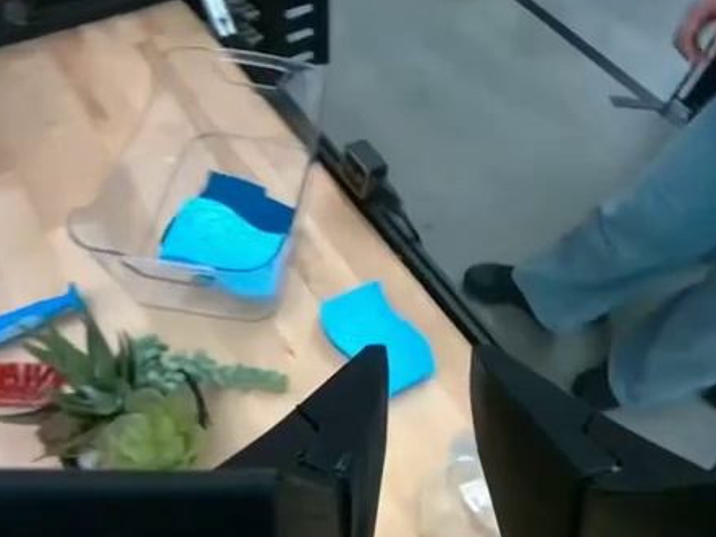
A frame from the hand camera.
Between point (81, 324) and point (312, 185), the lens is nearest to point (81, 324).
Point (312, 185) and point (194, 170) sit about 133 millimetres from each other.
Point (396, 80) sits 1841 millimetres from the camera.
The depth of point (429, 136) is 1696 millimetres.
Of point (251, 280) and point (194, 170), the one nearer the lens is point (251, 280).
